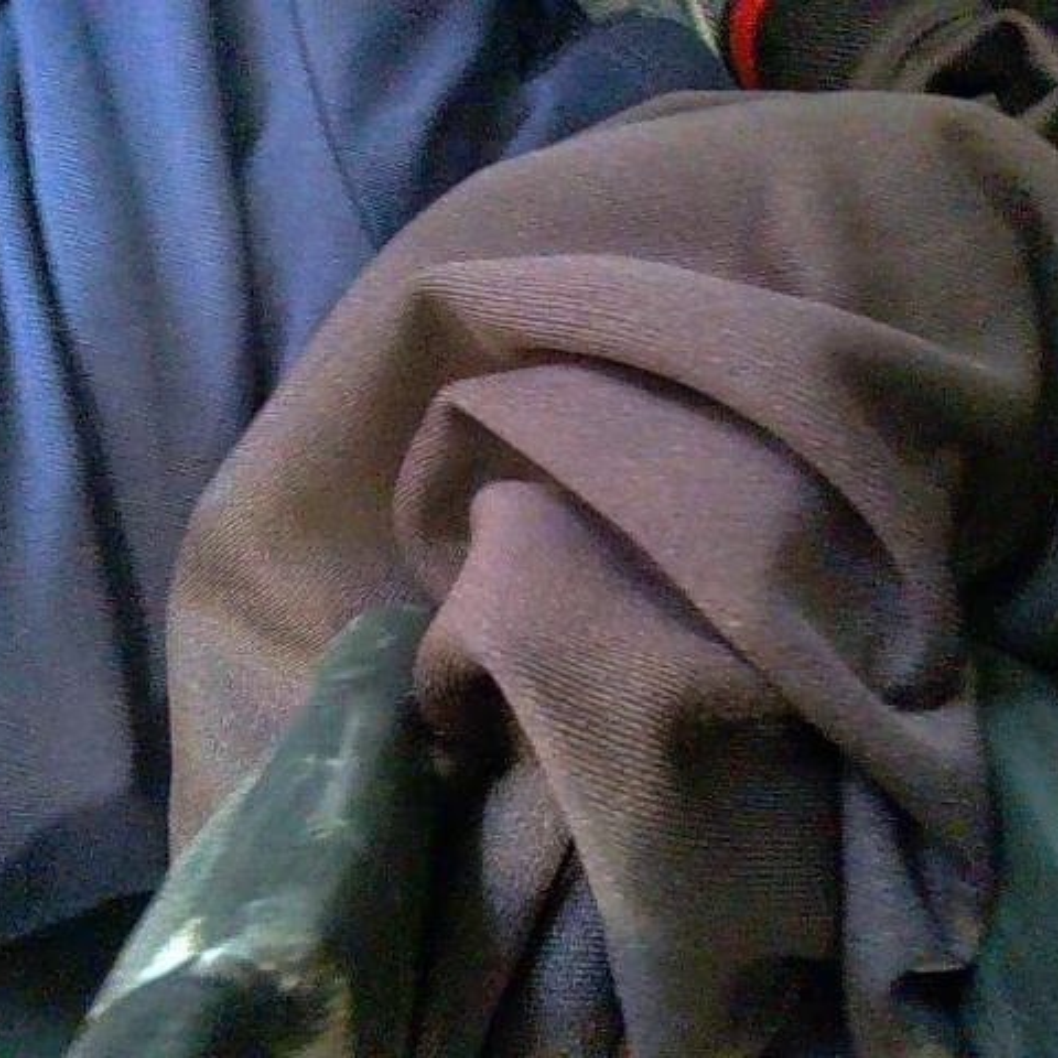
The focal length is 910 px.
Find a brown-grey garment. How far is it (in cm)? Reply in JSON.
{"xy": [748, 406], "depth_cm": 7.2}
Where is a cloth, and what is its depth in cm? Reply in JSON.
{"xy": [139, 192], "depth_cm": 10.8}
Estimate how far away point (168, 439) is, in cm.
10.8
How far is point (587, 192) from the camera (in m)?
0.087
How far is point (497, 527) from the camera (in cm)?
7.8
